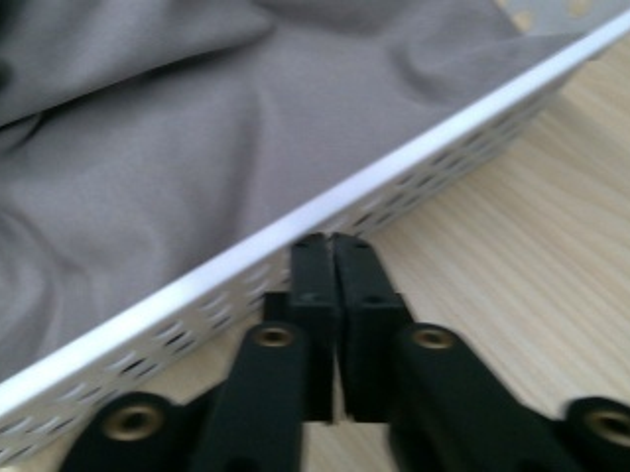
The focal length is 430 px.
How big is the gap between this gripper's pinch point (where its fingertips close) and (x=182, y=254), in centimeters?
7.9

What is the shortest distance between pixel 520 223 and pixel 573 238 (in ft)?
0.073

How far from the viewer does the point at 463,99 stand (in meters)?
0.211

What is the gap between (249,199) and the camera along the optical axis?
18.6 centimetres

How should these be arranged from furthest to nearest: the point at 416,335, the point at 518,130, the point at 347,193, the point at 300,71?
1. the point at 300,71
2. the point at 518,130
3. the point at 347,193
4. the point at 416,335

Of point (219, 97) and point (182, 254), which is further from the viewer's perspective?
point (219, 97)

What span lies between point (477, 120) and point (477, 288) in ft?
0.251

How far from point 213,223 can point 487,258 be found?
11.4 centimetres

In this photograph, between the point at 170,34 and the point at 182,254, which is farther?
the point at 170,34

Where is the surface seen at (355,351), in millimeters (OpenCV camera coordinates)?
(7, 20, 76)

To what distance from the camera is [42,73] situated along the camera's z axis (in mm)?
181

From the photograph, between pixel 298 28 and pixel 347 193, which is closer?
pixel 347 193

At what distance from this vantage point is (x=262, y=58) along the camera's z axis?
8.48 inches

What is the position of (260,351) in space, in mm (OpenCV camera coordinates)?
(-9, 18, 67)

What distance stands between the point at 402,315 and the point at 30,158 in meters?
0.186

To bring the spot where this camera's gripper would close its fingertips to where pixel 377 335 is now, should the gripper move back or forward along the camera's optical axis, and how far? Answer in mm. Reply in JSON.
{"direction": "back", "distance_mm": 37}

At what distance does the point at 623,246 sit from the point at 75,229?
8.94 inches

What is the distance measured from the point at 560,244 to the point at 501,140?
5.0cm

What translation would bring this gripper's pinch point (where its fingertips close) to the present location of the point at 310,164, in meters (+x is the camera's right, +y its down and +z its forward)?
(-0.003, -0.039, 0.081)

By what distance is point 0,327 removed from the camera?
148 millimetres

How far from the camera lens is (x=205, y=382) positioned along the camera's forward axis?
0.478 feet

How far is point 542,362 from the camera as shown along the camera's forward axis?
163mm

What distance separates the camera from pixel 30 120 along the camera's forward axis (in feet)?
0.623

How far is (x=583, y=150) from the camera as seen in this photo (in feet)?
0.679

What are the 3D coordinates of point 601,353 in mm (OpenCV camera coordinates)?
(106, 44, 167)

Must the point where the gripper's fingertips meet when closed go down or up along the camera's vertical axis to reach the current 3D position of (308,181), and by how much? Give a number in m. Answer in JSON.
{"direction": "up", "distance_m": 0.030}

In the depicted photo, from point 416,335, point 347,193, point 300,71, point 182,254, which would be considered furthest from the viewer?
point 300,71
